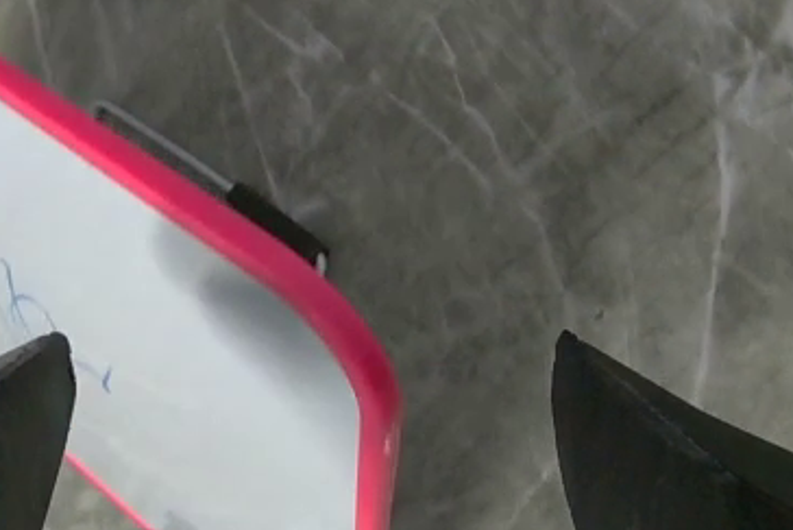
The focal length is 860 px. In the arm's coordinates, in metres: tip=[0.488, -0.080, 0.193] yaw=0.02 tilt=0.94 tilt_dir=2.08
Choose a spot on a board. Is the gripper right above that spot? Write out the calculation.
Board: pixel (236, 419)
Spot straight below the gripper: (307, 359)
Error right in the image ≈ -0.040 m
Error up in the image ≈ -0.023 m
Image right, in the arm's axes = (cos(yaw), sin(yaw)) = (cos(0.02), sin(0.02)) = (1.000, 0.020)
Image up, in the arm's axes = (-sin(yaw), cos(yaw)) = (-0.020, 1.000)
Move = error right × image right + error up × image up = -0.040 × (1.000, 0.020) + (-0.023) × (-0.020, 1.000) = (-0.040, -0.024) m
Target = tip + move = (0.488, -0.080) + (-0.040, -0.024) = (0.448, -0.104) m
Distance to move = √((-0.040)² + (-0.024)²) = 0.047 m
Lined up (within 0.02 m)? 0.047 ≥ 0.02, so no
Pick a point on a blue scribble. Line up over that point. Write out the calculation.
Blue scribble: pixel (27, 317)
Spot straight below the gripper: (307, 359)
Error right in the image ≈ -0.150 m
Error up in the image ≈ -0.013 m, after correcting for the viewing angle (in raw pixels, the point is above the landing spot)
Image right, in the arm's axes = (cos(yaw), sin(yaw)) = (cos(0.02), sin(0.02)) = (1.000, 0.020)
Image up, in the arm's axes = (-sin(yaw), cos(yaw)) = (-0.020, 1.000)
Move = error right × image right + error up × image up = -0.150 × (1.000, 0.020) + (-0.013) × (-0.020, 1.000) = (-0.150, -0.016) m
Target = tip + move = (0.488, -0.080) + (-0.150, -0.016) = (0.338, -0.096) m
Distance to move = √((-0.150)² + (-0.016)²) = 0.151 m
Already lined up (within 0.02 m)? 0.151 ≥ 0.02, so no
